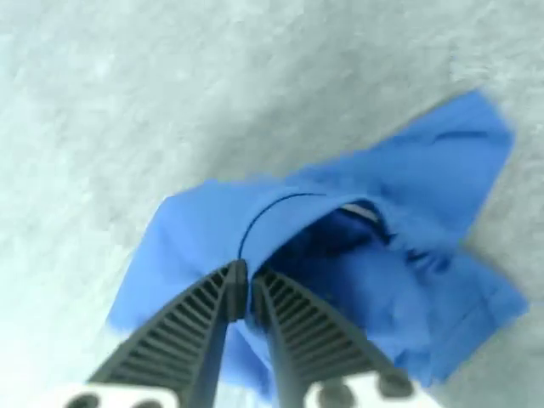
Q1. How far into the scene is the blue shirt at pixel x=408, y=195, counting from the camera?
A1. I'd say 218 millimetres.

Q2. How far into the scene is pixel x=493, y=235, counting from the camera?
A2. Close to 234 millimetres.

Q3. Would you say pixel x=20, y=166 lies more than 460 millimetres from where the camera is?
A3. no

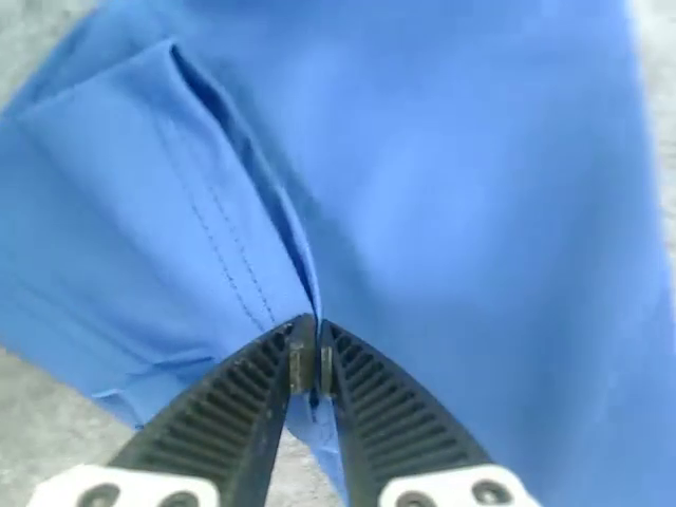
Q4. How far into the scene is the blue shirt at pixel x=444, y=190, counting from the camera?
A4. I'd say 148 millimetres.

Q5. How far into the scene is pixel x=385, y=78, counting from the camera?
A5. Close to 136 millimetres.

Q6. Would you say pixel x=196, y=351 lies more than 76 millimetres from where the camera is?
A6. yes

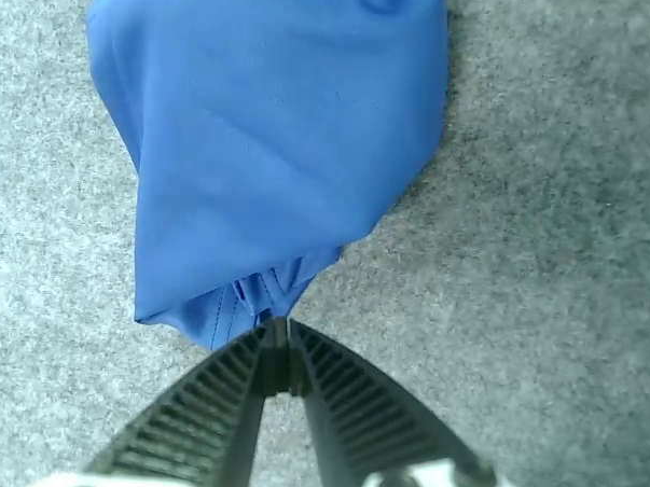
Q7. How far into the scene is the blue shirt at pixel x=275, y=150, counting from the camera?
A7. I'd say 169 millimetres.

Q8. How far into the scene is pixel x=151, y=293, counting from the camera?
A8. Close to 207 millimetres.

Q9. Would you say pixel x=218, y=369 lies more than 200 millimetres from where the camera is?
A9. no

